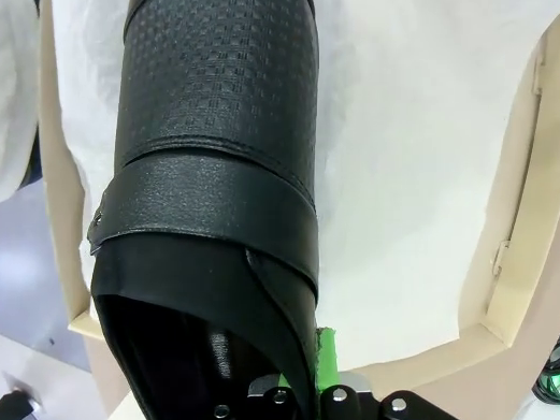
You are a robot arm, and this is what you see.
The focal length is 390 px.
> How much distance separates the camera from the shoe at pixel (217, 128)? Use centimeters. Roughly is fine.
10
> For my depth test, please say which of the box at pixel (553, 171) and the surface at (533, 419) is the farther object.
surface at (533, 419)
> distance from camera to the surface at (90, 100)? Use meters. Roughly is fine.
0.23
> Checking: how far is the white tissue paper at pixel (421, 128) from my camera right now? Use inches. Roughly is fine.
9
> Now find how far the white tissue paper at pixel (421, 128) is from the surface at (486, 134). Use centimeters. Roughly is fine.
7
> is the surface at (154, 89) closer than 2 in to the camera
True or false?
false
